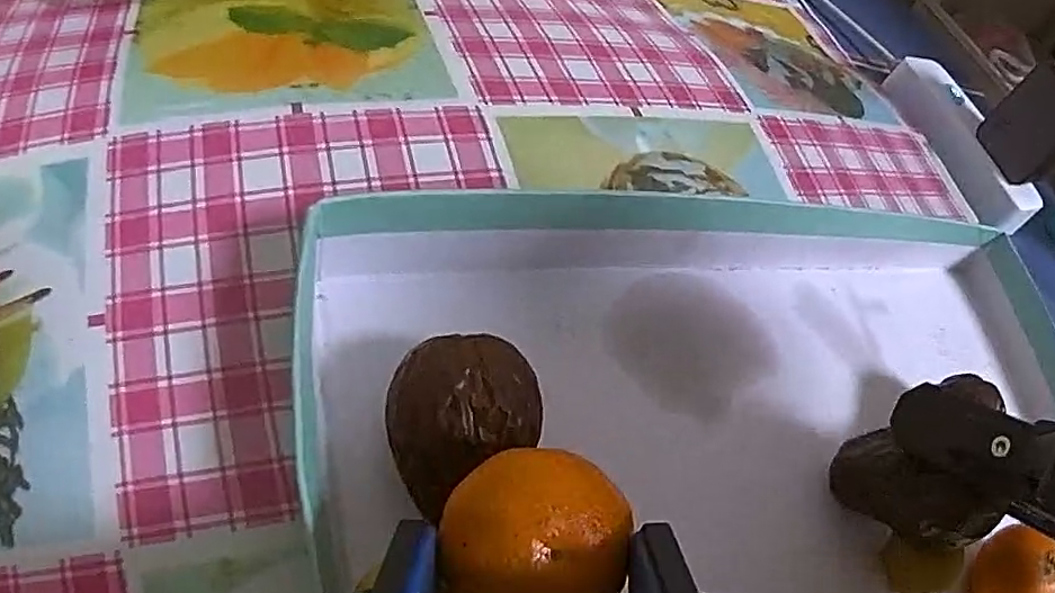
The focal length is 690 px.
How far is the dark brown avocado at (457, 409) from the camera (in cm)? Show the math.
Physical size ≈ 3.6 cm
Endpoints: (393, 460), (525, 357)
Size in pixels = √((525 - 393)² + (460 - 357)²) = 167 px
Distance from the camera = focal length × physical size / size in pixels = 690 × 3.6 / 167 = 14.9 cm
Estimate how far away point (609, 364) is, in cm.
19.2
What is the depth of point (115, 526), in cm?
13.5
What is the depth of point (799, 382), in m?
0.210
